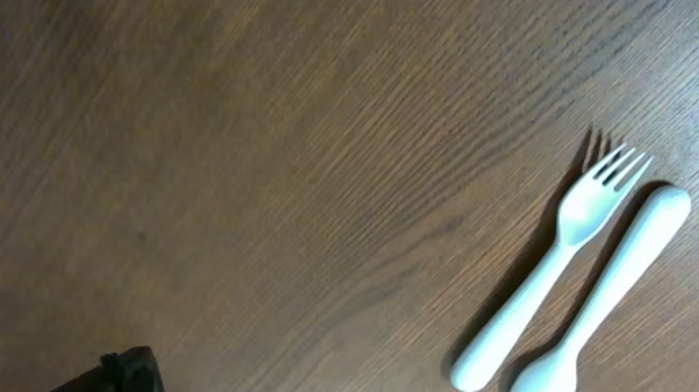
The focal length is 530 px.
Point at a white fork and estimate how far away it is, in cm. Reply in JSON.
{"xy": [593, 199], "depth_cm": 25.4}
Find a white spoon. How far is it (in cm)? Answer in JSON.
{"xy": [545, 382], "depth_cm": 29.0}
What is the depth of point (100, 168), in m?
0.26
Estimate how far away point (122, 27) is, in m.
0.23
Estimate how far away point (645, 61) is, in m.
0.24
